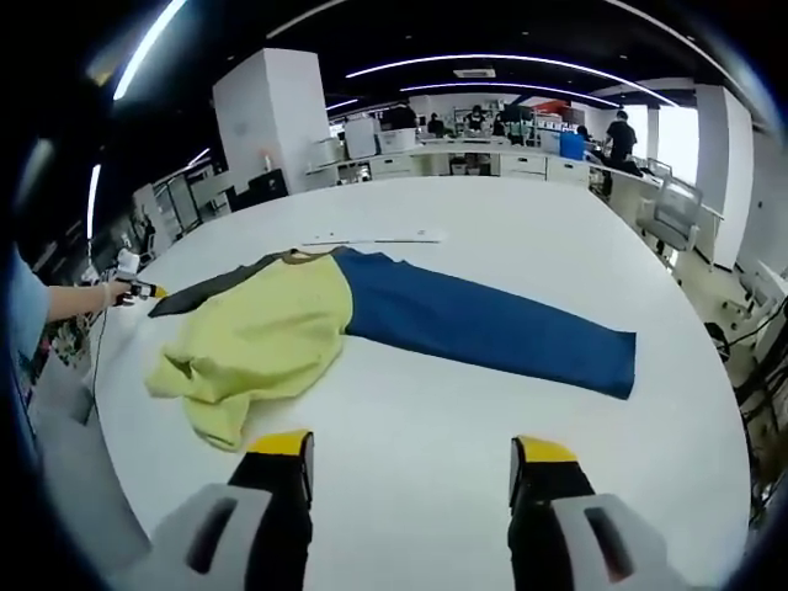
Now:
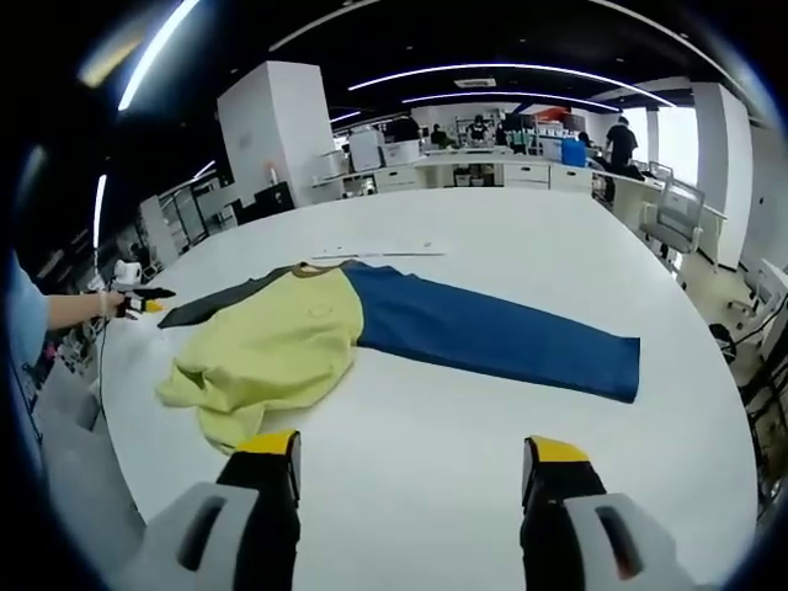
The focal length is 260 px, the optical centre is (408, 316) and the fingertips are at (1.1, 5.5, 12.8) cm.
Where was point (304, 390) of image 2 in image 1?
[290, 380]
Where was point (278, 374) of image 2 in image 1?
[265, 364]
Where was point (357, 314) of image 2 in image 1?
[347, 302]
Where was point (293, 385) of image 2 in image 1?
[279, 375]
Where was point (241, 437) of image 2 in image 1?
[226, 427]
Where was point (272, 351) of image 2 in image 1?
[261, 340]
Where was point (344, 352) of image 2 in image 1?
[332, 341]
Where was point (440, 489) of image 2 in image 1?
[429, 484]
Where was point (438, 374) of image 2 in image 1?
[430, 365]
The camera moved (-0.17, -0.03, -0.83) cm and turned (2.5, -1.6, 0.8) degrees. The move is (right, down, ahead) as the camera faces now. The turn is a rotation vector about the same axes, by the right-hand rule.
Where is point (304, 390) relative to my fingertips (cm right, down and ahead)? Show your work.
In image 1: (290, 380)
Lens distortion: small
Corrected for the turn = (290, 380) rotated by (-2.5, 1.6, -0.8) degrees = (298, 393)
Disparity in x = 298 - 304 = -6 px, too small to triangulate
Depth ≈ 23.3 cm
Right of the camera ≈ -10.1 cm
Down from the camera ≈ 7.3 cm
Offset = (right, down, depth) - fingertips = (-10.1, 7.3, 23.3) - (1.1, 5.5, 12.8) = (-11.2, 1.8, 10.5) cm
Between the fingers? no
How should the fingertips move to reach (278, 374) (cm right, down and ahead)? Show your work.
In image 1: (265, 364)
Lens distortion: too large to triangulate
Depth ≈ 24.6 cm
Right of the camera ≈ -13.7 cm
Down from the camera ≈ 6.1 cm
Offset = (right, down, depth) - fingertips = (-13.7, 6.1, 24.6) - (1.1, 5.5, 12.8) = (-14.8, 0.6, 11.8) cm
Between the fingers? no
